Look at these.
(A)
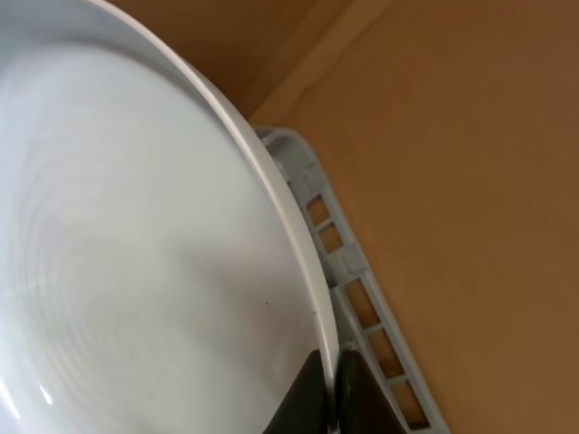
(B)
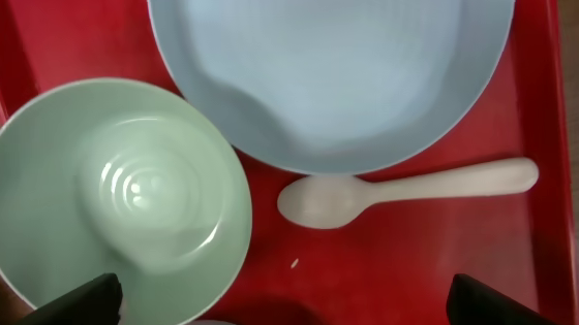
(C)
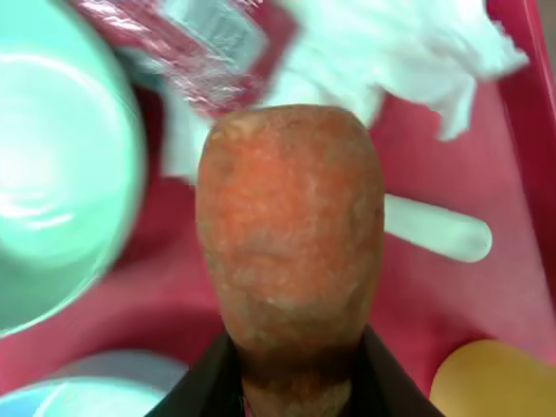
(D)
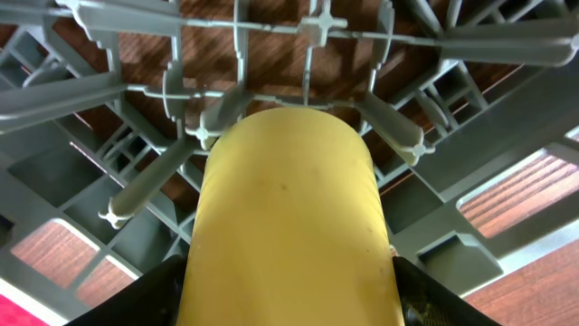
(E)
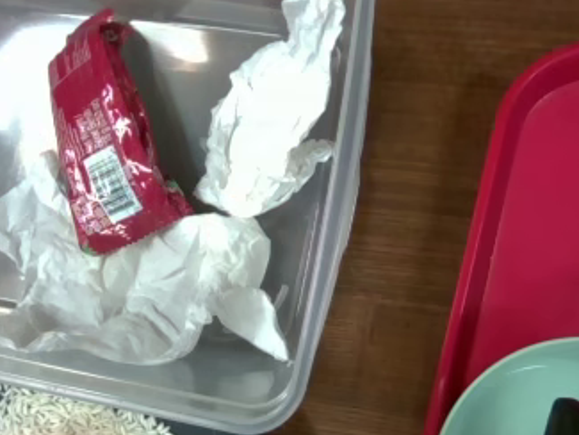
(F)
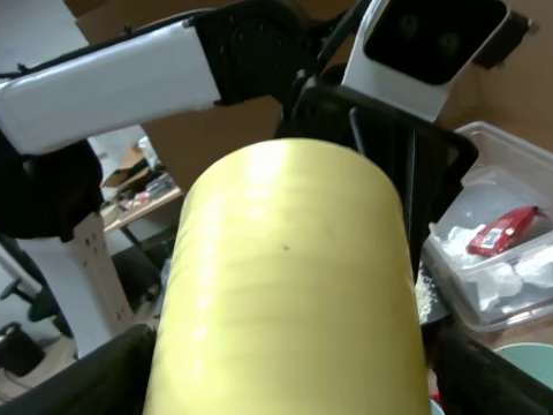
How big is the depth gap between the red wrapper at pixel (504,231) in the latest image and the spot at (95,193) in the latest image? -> The depth of the red wrapper at pixel (504,231) in the latest image exceeds that of the spot at (95,193) in the latest image by 9.1 cm.
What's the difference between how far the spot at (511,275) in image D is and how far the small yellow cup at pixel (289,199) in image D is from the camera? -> From the viewpoint, the spot at (511,275) in image D is farther than the small yellow cup at pixel (289,199) in image D by approximately 16.0 cm.
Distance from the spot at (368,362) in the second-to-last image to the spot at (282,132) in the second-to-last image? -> The distance of the spot at (282,132) in the second-to-last image from the spot at (368,362) in the second-to-last image is about 11.8 cm.
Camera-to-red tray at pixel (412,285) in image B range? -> The range from the camera to the red tray at pixel (412,285) in image B is 21.3 cm.
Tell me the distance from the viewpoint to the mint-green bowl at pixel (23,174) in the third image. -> The z-distance from the camera to the mint-green bowl at pixel (23,174) in the third image is 16.3 cm.
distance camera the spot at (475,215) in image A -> The camera sees the spot at (475,215) in image A at a depth of 32.8 cm.
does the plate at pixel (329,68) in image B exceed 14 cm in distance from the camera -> Yes.
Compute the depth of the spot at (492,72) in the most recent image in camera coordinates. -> The estimated depth of the spot at (492,72) in the most recent image from the camera is 76.6 cm.
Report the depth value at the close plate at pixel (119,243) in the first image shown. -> The close plate at pixel (119,243) in the first image shown sits 15.3 cm from the camera.
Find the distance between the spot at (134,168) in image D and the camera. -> Relative to the camera, the spot at (134,168) in image D sits at a depth of 19.7 cm.
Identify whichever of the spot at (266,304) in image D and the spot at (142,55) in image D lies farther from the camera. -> Of the two, the spot at (266,304) in image D and the spot at (142,55) in image D, the farther is the spot at (142,55) in image D.
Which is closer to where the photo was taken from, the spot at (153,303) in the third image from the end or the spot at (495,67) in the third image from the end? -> Weighing the spot at (153,303) in the third image from the end against the spot at (495,67) in the third image from the end for camera distance, the nearer is the spot at (153,303) in the third image from the end.
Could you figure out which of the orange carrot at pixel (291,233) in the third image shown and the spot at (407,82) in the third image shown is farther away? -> Seen from the camera, of the orange carrot at pixel (291,233) in the third image shown and the spot at (407,82) in the third image shown the further one is the spot at (407,82) in the third image shown.
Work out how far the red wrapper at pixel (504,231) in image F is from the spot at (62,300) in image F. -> The distance separating the red wrapper at pixel (504,231) in image F and the spot at (62,300) in image F is roughly 51.8 cm.
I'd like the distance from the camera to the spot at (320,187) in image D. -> The estimated depth of the spot at (320,187) in image D from the camera is 8.6 cm.
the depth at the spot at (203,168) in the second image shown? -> In camera coordinates, the spot at (203,168) in the second image shown has a depth of 19.1 cm.
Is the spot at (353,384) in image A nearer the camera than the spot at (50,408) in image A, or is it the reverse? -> Of the two, the spot at (353,384) in image A and the spot at (50,408) in image A, the one nearest the camera is the spot at (353,384) in image A.
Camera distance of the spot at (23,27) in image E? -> From the lens, the spot at (23,27) in image E is about 31.5 cm away.
